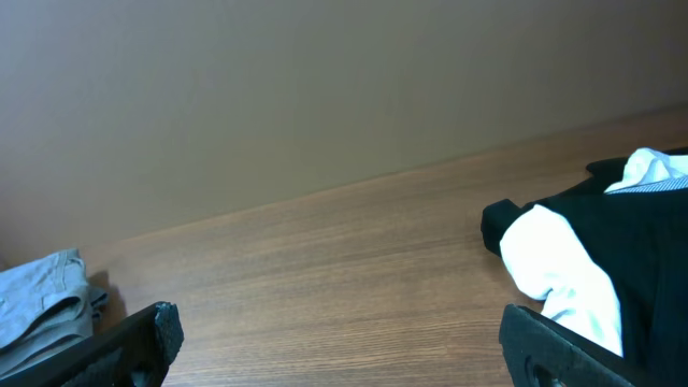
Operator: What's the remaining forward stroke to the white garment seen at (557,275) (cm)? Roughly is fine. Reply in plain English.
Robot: Measured along the approach axis, the fingertips are short of the white garment seen at (557,275) by 16 cm.
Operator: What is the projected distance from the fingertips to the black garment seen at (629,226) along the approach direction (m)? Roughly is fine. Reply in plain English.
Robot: In the pointing direction, the distance still to close between the jaws and the black garment seen at (629,226) is 0.21 m.
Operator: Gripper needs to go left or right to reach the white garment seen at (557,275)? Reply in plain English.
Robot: From the hand's current position, the white garment seen at (557,275) is to the right.
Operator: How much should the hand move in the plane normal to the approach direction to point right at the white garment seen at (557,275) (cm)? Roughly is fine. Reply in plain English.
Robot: The alignment correction needed for the white garment seen at (557,275) in gripper coordinates is 18 cm right and 11 cm down.
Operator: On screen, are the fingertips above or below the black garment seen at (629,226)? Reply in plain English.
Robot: The fingertips appear below the black garment seen at (629,226) in the 2D image.
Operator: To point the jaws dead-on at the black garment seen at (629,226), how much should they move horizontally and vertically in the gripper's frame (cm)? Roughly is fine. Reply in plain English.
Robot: The sideways and vertical offset from the gripper's axis to the black garment seen at (629,226) is 27 cm right and 9 cm down.
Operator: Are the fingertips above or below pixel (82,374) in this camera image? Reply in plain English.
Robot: The fingertips appear above pixel (82,374) in the camera image.
